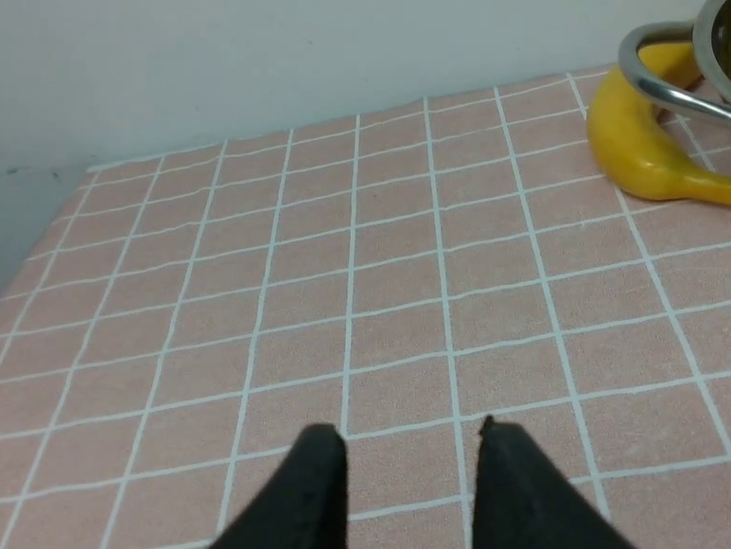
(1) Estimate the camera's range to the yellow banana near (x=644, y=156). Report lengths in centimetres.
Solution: 40.4 cm
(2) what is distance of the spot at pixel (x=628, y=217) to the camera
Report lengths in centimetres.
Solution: 40.8 cm
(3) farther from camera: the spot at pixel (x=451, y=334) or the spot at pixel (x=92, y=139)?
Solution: The spot at pixel (x=92, y=139)
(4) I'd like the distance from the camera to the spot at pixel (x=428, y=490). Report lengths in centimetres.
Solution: 30.9 cm
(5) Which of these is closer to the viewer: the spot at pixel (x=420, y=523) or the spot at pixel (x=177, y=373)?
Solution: The spot at pixel (x=420, y=523)
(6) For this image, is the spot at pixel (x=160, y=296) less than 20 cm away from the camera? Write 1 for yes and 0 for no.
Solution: 0
